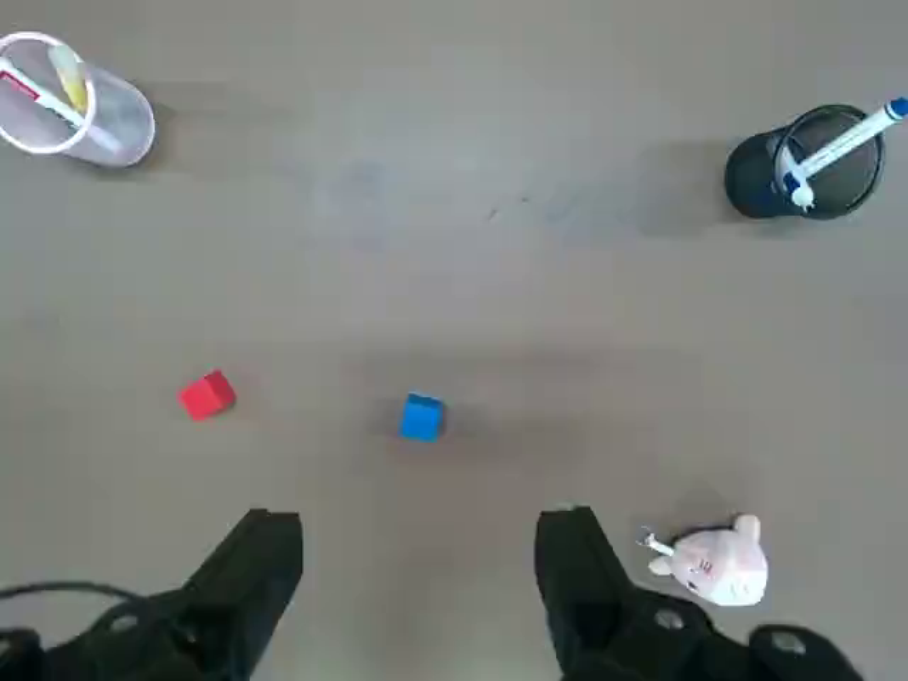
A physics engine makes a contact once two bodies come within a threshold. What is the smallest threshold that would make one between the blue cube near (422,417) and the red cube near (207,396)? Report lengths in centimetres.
17.0 cm
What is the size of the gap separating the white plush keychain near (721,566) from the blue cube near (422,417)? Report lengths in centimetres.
25.0 cm
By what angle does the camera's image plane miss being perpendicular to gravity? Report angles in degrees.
10 deg
